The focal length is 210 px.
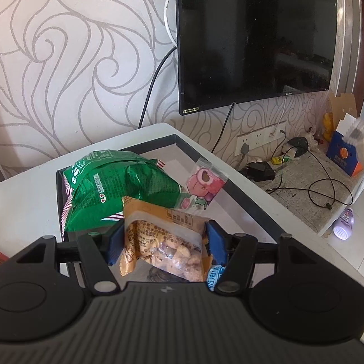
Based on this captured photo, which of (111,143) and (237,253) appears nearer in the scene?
(237,253)

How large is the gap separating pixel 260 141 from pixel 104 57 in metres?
0.69

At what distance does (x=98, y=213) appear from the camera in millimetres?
165

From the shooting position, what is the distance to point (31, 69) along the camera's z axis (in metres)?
0.29

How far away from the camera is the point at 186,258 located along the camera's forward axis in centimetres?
12.2

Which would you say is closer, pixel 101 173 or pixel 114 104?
pixel 101 173

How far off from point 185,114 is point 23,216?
1.273 ft

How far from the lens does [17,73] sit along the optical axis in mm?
276

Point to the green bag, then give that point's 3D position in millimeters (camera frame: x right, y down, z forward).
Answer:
[117,190], at (-54, 8, 172)

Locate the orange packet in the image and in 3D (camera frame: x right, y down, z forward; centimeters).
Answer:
[165, 238], at (-1.0, 3.4, 12.4)

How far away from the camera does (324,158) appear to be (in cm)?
94.8

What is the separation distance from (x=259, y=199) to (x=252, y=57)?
16.59 inches

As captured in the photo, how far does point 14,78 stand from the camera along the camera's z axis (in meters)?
0.28

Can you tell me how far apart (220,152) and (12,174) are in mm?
652

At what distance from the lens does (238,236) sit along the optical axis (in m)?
0.10

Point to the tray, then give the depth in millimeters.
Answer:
[238,190], 206 millimeters

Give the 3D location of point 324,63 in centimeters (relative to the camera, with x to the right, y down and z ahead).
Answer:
(67.6, -53.6, 68.5)

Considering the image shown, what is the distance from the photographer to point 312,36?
544mm

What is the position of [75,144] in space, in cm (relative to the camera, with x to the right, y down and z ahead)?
(-25.0, -8.7, 44.2)

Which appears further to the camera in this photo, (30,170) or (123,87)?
(123,87)
